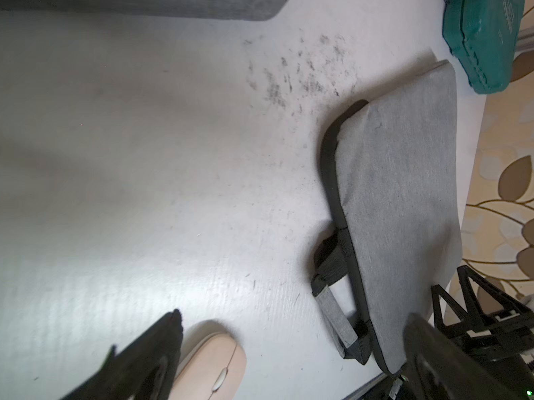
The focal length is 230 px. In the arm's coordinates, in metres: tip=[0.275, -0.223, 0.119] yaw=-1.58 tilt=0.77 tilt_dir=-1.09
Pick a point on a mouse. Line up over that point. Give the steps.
Mouse: at (212, 366)
Going straight down, the gripper lands at: (204, 253)
Offset right in the image ≈ -0.003 m
Offset up in the image ≈ -0.078 m
Image right, in the arm's axes = (cos(yaw), sin(yaw)) = (cos(-1.58), sin(-1.58)) = (-0.009, -1.000)
Image up, in the arm's axes = (-sin(yaw), cos(yaw)) = (1.000, -0.009)
Move = offset right · image right + offset up · image up = -0.003 · (-0.009, -1.000) + (-0.078) · (1.000, -0.009) = (-0.078, 0.004) m
New position = tip + move = (0.275, -0.223) + (-0.078, 0.004) = (0.197, -0.219) m
Length of the move = √((-0.078)² + 0.004²) = 0.078 m
Lined up before the move (within 0.02 m)? 0.078 ≥ 0.02, so no
